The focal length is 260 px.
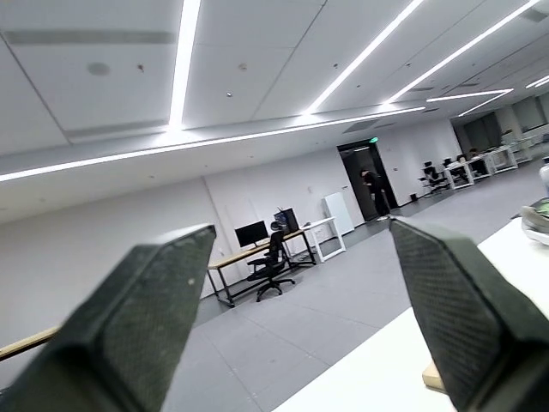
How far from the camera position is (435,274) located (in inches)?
2.66

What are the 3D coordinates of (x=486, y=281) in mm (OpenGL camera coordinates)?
(42, -13, -54)

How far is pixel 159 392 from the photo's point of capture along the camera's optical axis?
0.062m

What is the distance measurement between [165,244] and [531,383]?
8.3 cm

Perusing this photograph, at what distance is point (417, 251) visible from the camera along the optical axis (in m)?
0.077

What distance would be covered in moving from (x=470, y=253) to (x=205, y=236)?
7.5 cm

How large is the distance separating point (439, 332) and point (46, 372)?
8.5 cm

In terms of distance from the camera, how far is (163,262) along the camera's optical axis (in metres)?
0.066

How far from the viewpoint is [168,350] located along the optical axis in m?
0.067

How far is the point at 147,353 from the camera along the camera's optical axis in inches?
2.35

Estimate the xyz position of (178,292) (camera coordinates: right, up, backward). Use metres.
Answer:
(-0.029, -0.020, -0.071)

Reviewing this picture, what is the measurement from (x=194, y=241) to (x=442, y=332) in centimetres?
7.3

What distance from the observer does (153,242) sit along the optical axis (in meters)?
0.074

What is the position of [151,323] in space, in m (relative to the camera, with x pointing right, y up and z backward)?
(-0.031, -0.024, -0.061)

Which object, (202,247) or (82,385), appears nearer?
(82,385)

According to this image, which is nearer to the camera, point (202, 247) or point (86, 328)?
point (86, 328)

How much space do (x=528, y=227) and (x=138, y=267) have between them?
75.9 centimetres

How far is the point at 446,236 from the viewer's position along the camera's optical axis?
0.221 feet

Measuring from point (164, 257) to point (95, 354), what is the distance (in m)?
0.024

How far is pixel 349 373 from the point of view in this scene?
1.347 ft
